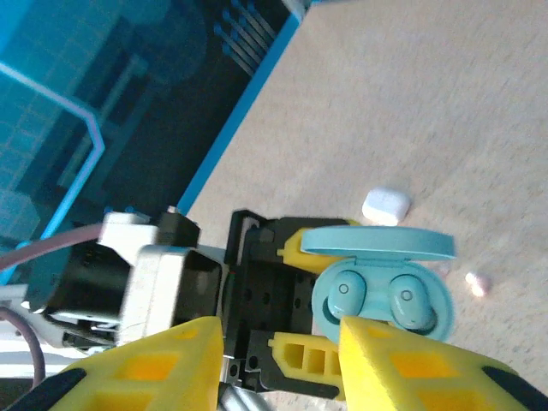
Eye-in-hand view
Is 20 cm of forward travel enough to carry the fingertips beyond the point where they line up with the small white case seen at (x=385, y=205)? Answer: no
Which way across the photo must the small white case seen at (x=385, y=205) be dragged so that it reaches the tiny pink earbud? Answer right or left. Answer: right
